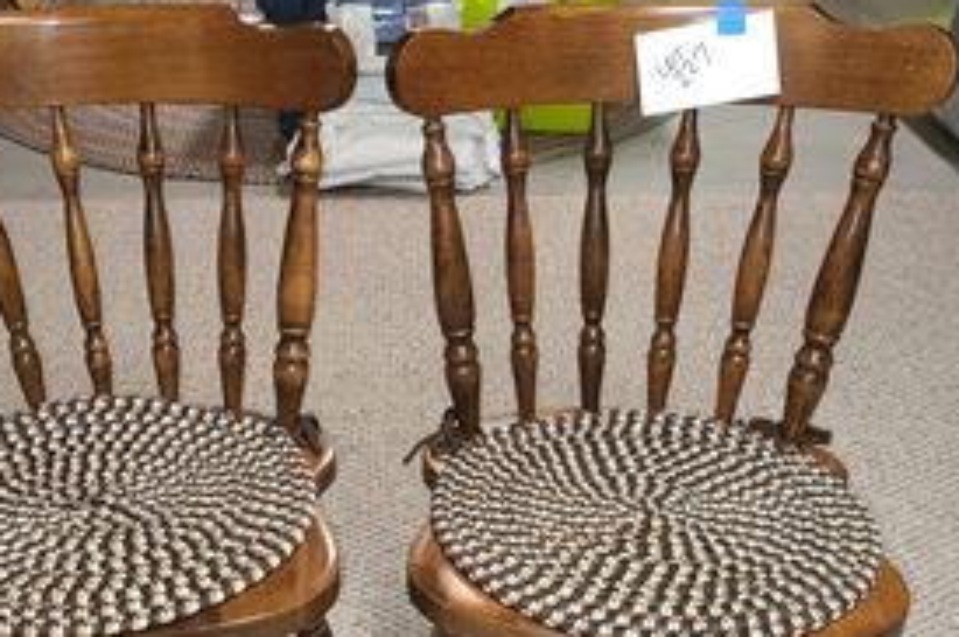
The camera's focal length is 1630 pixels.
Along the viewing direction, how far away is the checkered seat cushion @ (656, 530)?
I'd estimate 1.41 m.

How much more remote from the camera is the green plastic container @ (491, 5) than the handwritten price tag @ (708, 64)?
Estimated 1.33 m.

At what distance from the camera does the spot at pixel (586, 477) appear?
1.46 m from the camera.

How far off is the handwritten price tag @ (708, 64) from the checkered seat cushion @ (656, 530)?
~0.42 m

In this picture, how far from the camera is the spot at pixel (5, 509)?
1.43 m from the camera.

